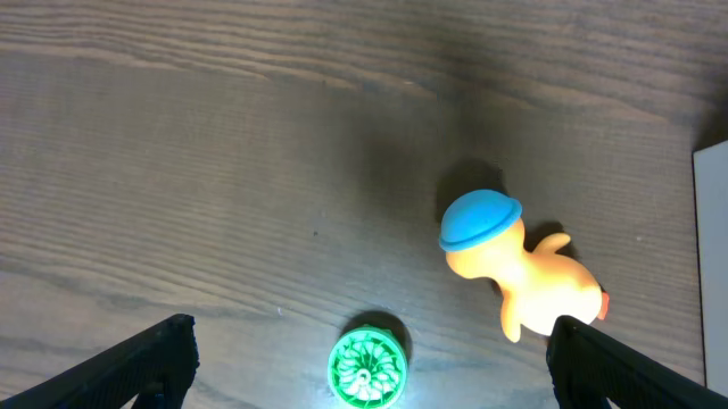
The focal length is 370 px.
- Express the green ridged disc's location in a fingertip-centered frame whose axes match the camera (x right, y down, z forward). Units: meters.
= (0.001, 0.068, 0.136)
